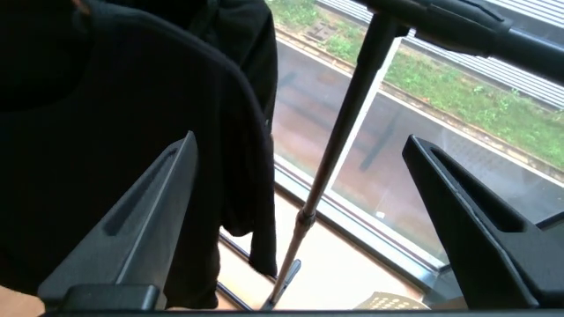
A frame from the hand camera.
I wonder if pixel <258, 28> is further away from the camera than pixel <454, 28>. Answer yes or no.
=> yes
I wonder if pixel <180, 151> is further away from the camera than pixel <466, 14>. Answer yes or no.
=> no
I wonder if pixel <486, 29> is further away from the camera than pixel <253, 69>. Answer yes or no.
=> no
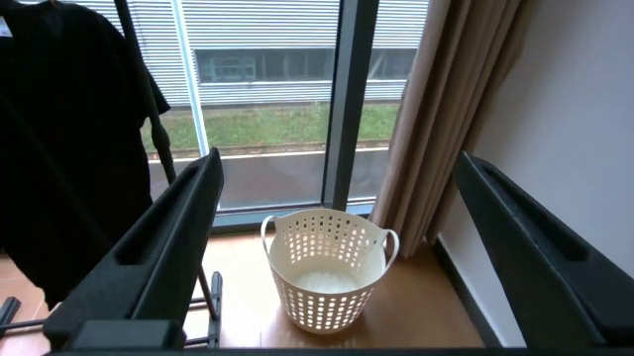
I wonder if pixel <363, 196> is further away from the camera than pixel <479, 98>. Answer yes or no.
=> yes
I wonder if pixel <343, 227> is further away from the camera than pixel <396, 20>. Answer yes or no.
=> yes
